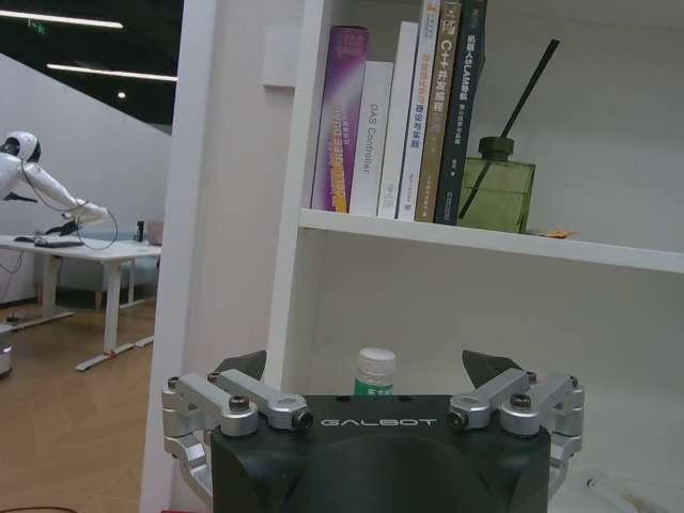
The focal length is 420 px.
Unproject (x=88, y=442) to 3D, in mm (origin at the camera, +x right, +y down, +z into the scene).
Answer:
(-1133, 804, 1860)

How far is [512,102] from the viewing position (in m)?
0.615

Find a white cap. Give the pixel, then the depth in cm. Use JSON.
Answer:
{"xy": [374, 370], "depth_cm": 43.7}

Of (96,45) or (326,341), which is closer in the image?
(326,341)

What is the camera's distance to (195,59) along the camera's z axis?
64.4 centimetres

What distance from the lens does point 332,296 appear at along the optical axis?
65.8 centimetres

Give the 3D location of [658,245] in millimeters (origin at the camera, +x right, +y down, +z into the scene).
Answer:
(465, -25, 613)

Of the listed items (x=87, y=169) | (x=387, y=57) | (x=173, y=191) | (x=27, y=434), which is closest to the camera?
(x=387, y=57)

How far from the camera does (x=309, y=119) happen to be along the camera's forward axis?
40.4 cm

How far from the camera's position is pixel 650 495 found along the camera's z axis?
613 mm

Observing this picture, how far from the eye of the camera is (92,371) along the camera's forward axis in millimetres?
2627

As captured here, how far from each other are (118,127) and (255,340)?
4705mm

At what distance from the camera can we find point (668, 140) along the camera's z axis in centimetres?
60.2

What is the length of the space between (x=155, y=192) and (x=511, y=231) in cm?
537.5

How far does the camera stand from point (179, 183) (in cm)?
66.0

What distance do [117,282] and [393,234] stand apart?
279.7 centimetres

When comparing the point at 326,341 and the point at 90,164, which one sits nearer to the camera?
the point at 326,341

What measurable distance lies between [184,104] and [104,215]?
2290mm
